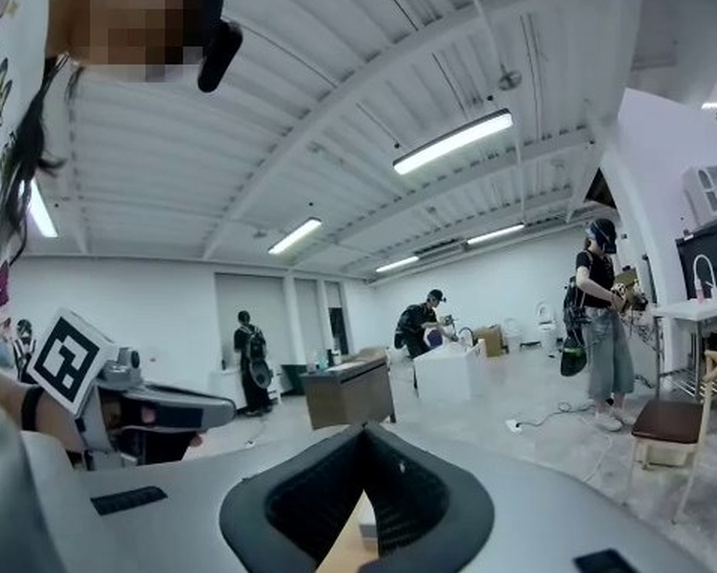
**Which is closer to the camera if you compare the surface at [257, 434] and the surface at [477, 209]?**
The surface at [257, 434]

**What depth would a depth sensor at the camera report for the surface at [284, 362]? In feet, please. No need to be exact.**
About 15 ft

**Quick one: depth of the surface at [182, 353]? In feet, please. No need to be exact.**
About 10 ft

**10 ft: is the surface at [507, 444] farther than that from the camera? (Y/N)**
N

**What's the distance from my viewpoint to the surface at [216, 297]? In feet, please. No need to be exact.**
About 13 ft

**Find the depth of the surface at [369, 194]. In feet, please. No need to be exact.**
About 10 ft

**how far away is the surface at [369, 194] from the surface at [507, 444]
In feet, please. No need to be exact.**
About 11 ft

